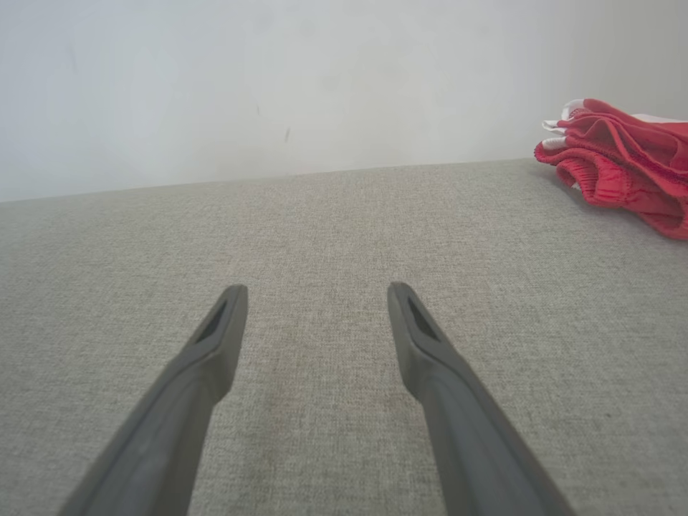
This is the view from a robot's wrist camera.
- Does the gap between the lens and the plain pale wall @ 194,86 exceed 820 mm?
= no
- Does the gap between the lens and the spot at pixel 299,233 exceed 500 mm?
= no
- Does the gap between the lens and the spot at pixel 273,230 exceed 500 mm?
= no
- Does the gap between the lens and the spot at pixel 30,334 exceed 80 mm?
= yes
- Does the gap between the lens and the spot at pixel 435,62 exceed 800 mm?
= no
- Does the gap between the lens and the spot at pixel 676,390 exceed 80 mm?
= yes
- Find the depth of the spot at pixel 185,464. (in millimeters) Number only.
= 62
- The spot at pixel 185,464 from the plain pale wall @ 194,86, distance? (in millimeters) Number only.
= 512
